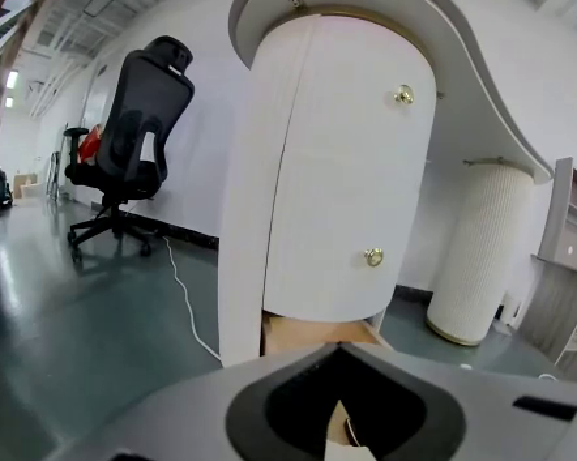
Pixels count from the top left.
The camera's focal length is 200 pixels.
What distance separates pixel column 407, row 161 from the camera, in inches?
about 9.3 inches
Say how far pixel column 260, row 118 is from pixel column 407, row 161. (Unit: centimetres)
about 21.1 centimetres
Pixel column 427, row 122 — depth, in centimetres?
about 25.4 centimetres
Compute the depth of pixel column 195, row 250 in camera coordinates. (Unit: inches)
about 47.5 inches
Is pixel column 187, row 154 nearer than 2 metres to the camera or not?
yes
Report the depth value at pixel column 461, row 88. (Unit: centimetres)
about 25.9 centimetres
